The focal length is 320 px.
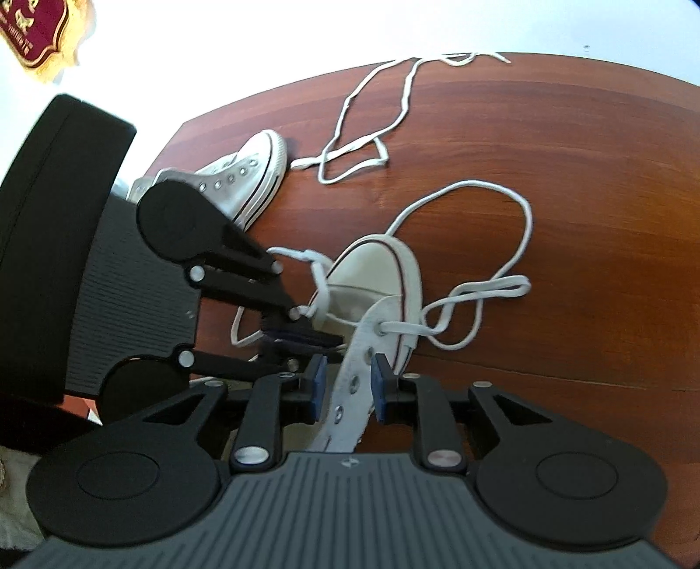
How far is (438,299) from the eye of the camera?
252mm

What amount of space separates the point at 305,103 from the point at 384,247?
1.295ft

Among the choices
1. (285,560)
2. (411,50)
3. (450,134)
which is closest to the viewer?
(285,560)

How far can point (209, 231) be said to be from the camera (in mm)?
149

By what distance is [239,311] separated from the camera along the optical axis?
0.326 m

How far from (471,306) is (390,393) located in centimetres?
15.7

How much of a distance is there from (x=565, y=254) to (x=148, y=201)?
0.935ft

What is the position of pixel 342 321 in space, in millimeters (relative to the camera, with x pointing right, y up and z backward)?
(-4, -26, -225)

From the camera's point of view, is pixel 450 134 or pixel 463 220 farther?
pixel 450 134

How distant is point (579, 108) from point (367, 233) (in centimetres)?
31.0

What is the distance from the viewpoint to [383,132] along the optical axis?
371 mm

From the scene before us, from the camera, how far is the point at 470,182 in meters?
0.289

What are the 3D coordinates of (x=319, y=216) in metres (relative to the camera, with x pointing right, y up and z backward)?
(-0.030, 0.072, -0.346)

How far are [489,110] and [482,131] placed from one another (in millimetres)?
45

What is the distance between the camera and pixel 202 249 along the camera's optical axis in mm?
144

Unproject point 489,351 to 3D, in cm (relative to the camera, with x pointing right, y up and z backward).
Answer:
(10.3, -4.9, -21.9)

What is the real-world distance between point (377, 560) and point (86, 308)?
0.404 ft

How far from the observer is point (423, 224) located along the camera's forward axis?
0.953ft

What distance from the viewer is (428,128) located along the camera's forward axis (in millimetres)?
351

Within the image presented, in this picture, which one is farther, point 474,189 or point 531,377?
point 474,189

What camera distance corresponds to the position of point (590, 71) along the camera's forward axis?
0.980 feet

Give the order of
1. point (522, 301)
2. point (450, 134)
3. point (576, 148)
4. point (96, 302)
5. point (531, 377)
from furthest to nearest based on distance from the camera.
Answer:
point (450, 134) → point (576, 148) → point (522, 301) → point (531, 377) → point (96, 302)
